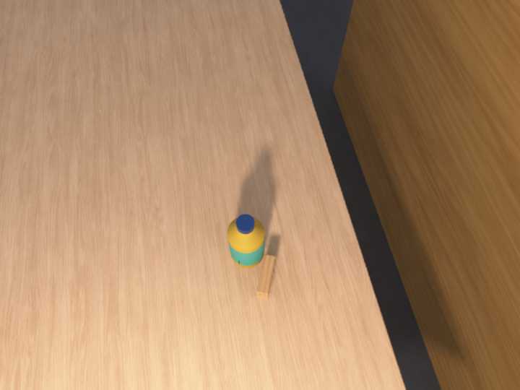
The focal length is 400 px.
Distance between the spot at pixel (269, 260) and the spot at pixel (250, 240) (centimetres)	7
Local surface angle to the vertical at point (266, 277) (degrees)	90
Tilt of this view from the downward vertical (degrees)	28
